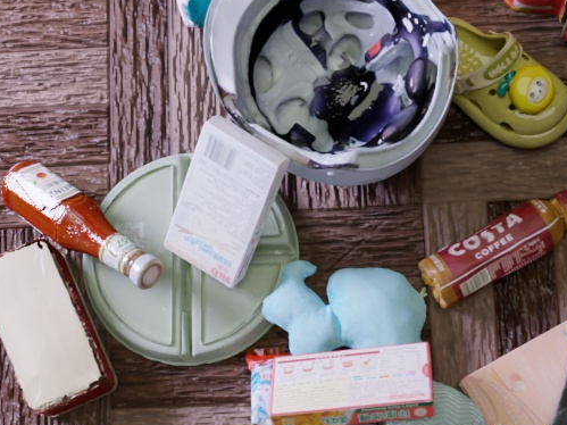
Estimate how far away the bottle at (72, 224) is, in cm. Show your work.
Edge pixels: (7, 172), (159, 280)
Real size ≈ 18.8 cm
Size in the image = sqrt((159 - 7)^2 + (280 - 172)^2) = 186 px
Focal length ≈ 1040 px
Distance = focal length * real size / size in the image = 1040 * 18.8 / 186 = 105.1 cm
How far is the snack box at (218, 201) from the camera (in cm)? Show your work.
Edge pixels: (250, 133), (197, 267)
Real size ≈ 14.0 cm
Size in the image = sqrt((250 - 197)^2 + (267 - 133)^2) = 144 px
Distance = focal length * real size / size in the image = 1040 * 14.0 / 144 = 101.1 cm
